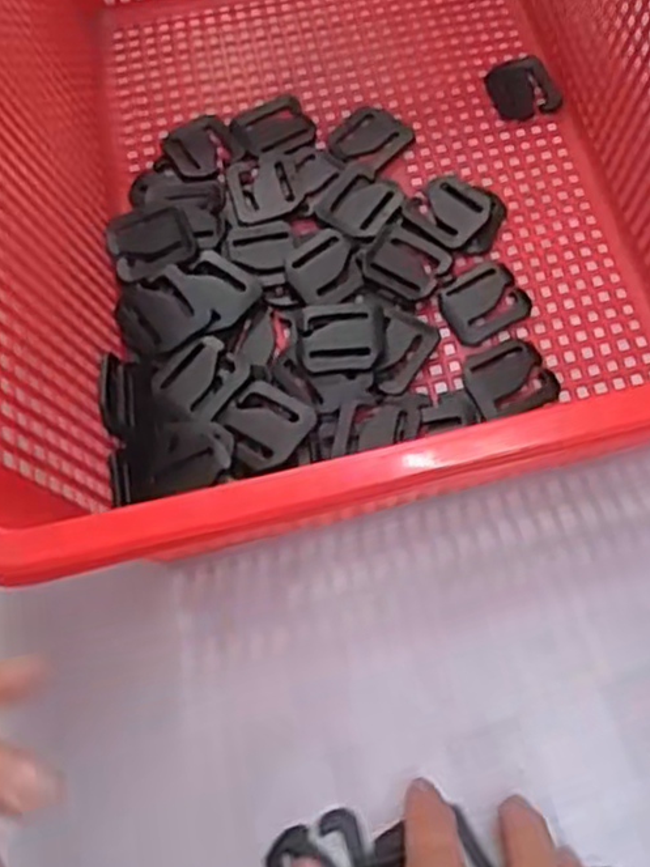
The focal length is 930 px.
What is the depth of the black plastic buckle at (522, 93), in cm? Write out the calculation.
Edges: (489, 101), (553, 80)
True size ≈ 3.6 cm
Size in pixels = √((553 − 489)² + (101 − 80)²) = 67 px
Distance = focal length × true size ÷ size in pixels = 930 × 3.6 ÷ 67 = 50.0 cm
